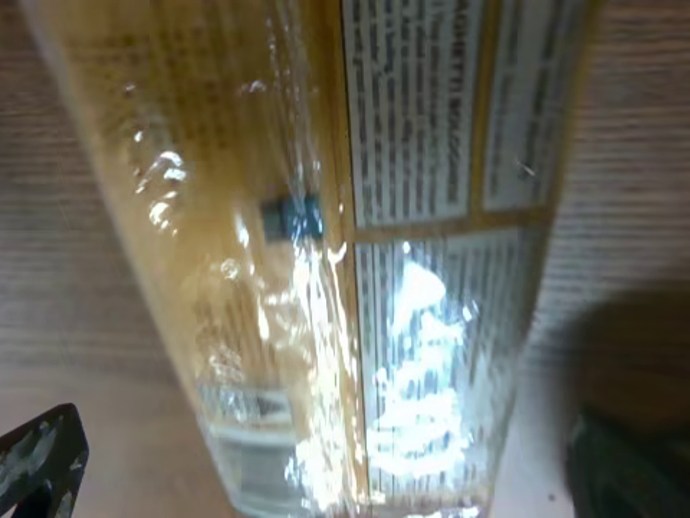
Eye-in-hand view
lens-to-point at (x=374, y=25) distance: 62 mm
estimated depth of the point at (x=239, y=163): 72 mm
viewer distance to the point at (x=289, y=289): 87 mm
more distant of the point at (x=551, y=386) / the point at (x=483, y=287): The point at (x=551, y=386)
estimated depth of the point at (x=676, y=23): 92 mm
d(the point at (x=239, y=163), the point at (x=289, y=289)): 26 mm
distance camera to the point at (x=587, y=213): 116 mm
